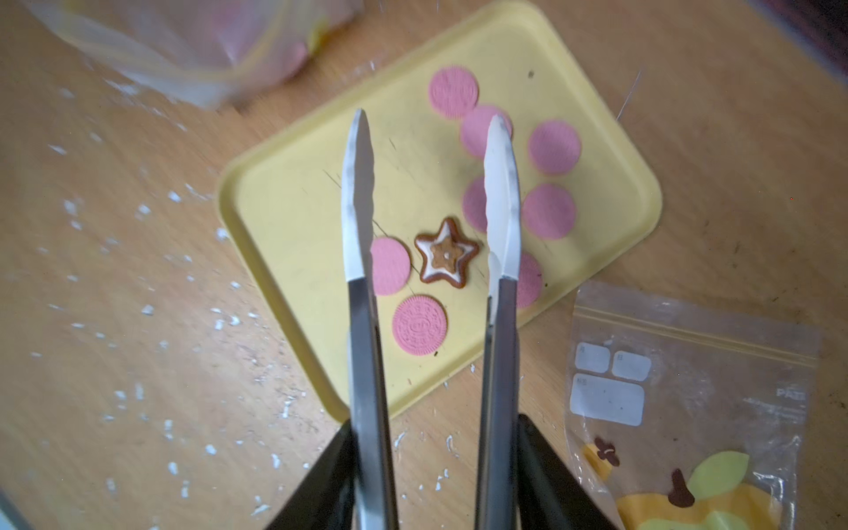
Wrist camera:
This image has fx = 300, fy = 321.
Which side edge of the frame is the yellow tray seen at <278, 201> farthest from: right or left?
right

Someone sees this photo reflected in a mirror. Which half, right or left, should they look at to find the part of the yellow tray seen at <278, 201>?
right

